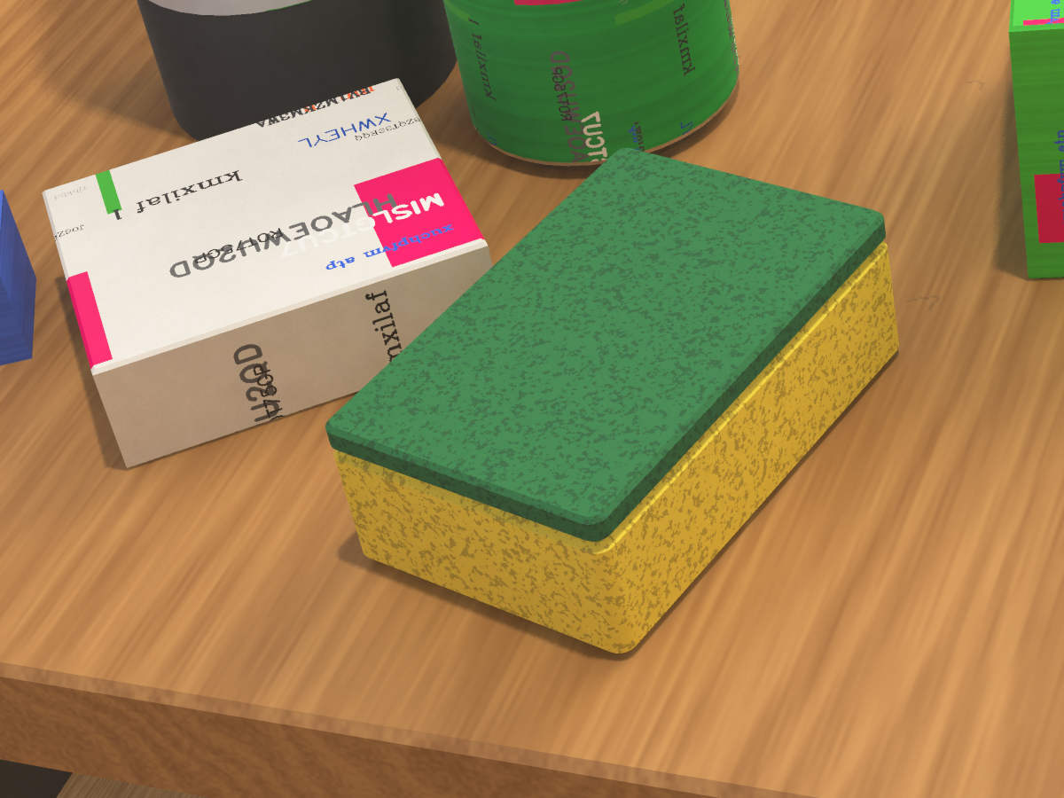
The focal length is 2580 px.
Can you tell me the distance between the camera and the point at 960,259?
1.808 feet

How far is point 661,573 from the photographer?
476 millimetres

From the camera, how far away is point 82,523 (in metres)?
0.54

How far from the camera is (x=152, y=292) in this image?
0.55 metres

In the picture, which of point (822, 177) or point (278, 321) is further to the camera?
point (822, 177)

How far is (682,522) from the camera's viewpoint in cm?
47.7

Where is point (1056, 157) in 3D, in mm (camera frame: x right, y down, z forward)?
(106, -49, 520)

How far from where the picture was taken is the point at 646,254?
0.51 m

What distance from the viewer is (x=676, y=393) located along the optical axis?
477 mm

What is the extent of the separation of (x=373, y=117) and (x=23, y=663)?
15.6 cm

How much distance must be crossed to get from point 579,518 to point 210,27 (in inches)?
8.32

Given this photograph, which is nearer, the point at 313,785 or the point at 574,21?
the point at 313,785

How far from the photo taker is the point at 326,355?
0.55 m

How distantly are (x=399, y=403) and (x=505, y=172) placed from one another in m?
0.13

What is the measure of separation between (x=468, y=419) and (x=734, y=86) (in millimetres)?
162

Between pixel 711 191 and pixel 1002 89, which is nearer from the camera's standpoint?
pixel 711 191

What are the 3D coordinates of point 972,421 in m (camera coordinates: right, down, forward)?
(0.087, 0.004, 0.510)

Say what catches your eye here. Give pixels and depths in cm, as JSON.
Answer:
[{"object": "sponge", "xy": [618, 394], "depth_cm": 48.0}]
